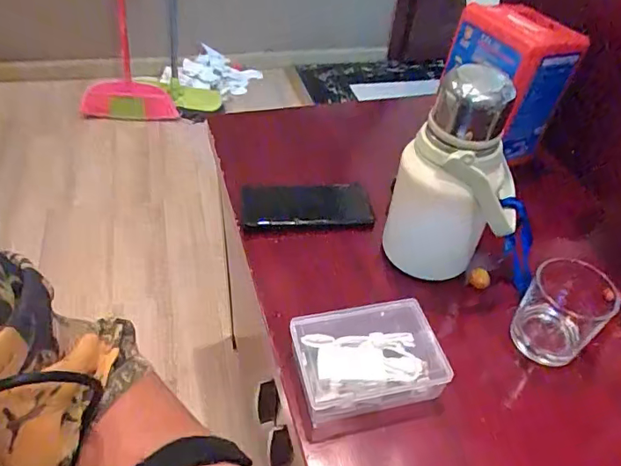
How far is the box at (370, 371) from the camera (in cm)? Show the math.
Opposite edges: (299, 375), (438, 341)
True size: about 13.4 cm
Size in the image = sqrt((438 - 299)^2 + (375 - 341)^2) = 143 px
Focal length: about 500 px
Depth = focal length * true size / size in the image = 500 * 13.4 / 143 = 46.9 cm
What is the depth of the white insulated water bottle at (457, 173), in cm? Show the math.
Opposite edges: (455, 67), (455, 277)
True size: about 22.6 cm
Size in the image = 277 - 67 = 210 px
Depth = focal length * true size / size in the image = 500 * 22.6 / 210 = 53.8 cm
